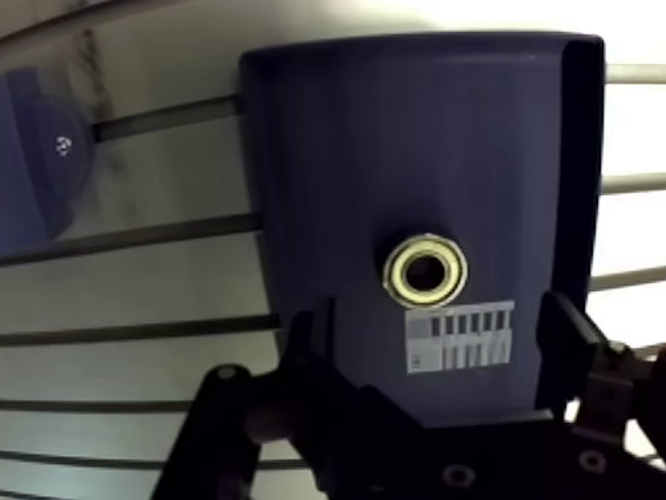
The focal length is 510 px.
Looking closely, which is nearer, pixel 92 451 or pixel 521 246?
pixel 521 246

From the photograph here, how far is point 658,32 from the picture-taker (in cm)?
17.0

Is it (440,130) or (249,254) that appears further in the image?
(249,254)

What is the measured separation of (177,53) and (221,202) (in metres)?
0.064

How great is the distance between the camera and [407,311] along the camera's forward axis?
0.729 feet

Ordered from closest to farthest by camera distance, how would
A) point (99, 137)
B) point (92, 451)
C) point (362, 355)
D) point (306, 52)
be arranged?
point (306, 52), point (99, 137), point (362, 355), point (92, 451)

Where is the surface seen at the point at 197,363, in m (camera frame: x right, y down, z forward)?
(-0.069, 0.057, 0.247)

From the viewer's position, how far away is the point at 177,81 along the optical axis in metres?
0.188

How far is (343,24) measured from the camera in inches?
6.99

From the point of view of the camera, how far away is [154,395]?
0.258 meters

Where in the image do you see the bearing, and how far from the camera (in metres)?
[426, 270], 0.209 metres

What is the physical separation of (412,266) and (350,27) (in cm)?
9.8

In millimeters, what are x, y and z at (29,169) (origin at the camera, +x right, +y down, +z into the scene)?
(-125, -33, 181)

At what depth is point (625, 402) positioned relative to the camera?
97 millimetres

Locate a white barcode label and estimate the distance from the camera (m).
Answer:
(460, 335), 0.227 m

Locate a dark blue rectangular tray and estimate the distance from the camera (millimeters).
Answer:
(375, 145), 192 millimeters

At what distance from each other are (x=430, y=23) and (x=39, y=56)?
16.3cm

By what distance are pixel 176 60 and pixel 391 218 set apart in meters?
0.107

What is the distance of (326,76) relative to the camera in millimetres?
182

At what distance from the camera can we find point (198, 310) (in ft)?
0.763
